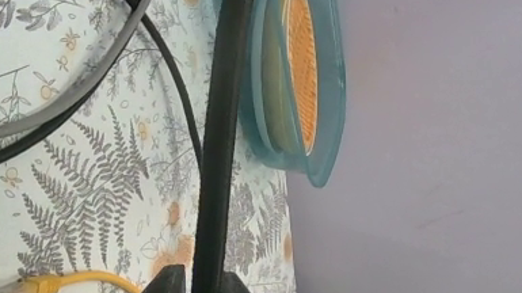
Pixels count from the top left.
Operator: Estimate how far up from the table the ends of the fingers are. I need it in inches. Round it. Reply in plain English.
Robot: The drop is 6 in.
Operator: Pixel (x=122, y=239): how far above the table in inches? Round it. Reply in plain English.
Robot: Its height is 0 in.
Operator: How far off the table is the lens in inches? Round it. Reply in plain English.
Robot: It's 8 in up.
